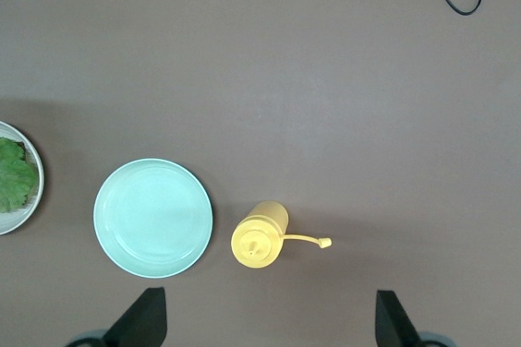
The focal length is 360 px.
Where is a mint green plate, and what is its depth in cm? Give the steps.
Location: (152, 207)
Edges: (94, 218), (212, 218)
Span in pixels = 212 - 94 = 118 px
Actual span ~ 19.5 cm
Depth = focal length * actual span / span in pixels = 360 * 19.5 / 118 = 59.5 cm
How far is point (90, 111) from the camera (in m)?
0.602
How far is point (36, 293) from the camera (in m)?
0.621
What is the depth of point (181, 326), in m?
0.616
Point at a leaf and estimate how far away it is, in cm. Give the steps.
Location: (17, 174)
Edges: (18, 145), (18, 208)
Span in pixels = 208 - 145 = 63 px
Actual span ~ 10.6 cm
Depth = focal length * actual span / span in pixels = 360 * 10.6 / 63 = 60.6 cm
